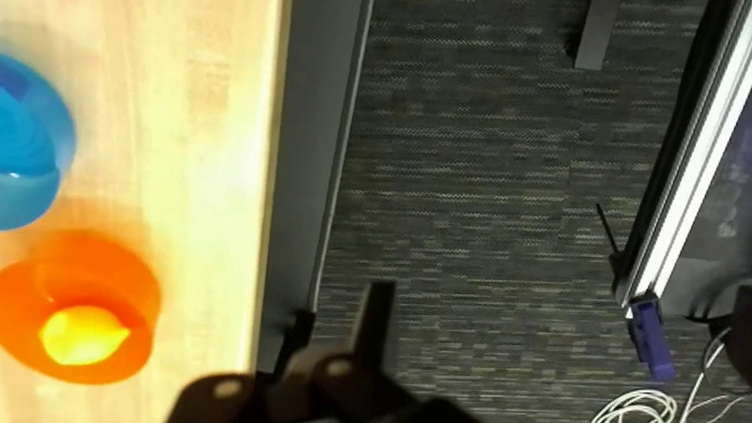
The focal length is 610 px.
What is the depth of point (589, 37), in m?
1.345
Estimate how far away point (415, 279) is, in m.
1.763
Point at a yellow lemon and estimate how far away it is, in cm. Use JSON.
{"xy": [84, 332], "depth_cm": 46.0}
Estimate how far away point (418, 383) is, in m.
1.989
